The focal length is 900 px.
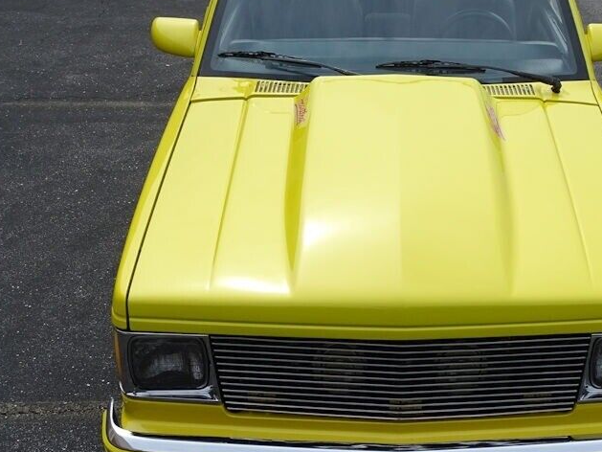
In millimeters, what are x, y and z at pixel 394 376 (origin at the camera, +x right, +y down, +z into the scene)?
(269, 430, 2574)

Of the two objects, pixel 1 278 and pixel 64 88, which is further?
pixel 64 88

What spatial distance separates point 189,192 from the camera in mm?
3050

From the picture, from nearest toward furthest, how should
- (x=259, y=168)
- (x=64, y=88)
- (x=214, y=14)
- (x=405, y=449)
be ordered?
1. (x=405, y=449)
2. (x=259, y=168)
3. (x=214, y=14)
4. (x=64, y=88)

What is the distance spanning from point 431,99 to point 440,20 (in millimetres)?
709

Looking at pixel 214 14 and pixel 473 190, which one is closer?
pixel 473 190

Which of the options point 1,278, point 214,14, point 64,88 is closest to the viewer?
point 214,14

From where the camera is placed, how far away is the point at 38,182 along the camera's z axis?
5.72 m

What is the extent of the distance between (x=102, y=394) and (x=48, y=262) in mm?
1215

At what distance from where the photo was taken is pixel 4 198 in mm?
5531

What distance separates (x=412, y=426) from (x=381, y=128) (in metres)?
1.02

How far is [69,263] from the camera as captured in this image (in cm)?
482

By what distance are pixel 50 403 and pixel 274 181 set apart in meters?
1.50

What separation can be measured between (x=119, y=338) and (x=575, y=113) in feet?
6.16

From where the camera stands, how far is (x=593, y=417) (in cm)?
265

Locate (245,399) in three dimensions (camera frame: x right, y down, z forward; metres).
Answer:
(-0.16, 0.51, 2.69)

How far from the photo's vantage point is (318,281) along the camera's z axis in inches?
101

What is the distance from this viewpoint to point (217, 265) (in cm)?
269

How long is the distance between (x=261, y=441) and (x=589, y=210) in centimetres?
127

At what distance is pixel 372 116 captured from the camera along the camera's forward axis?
10.3 feet

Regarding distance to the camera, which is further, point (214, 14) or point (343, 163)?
point (214, 14)

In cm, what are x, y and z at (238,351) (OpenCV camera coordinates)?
(-17, 36, 263)

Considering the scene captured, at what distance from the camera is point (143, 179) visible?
566 cm
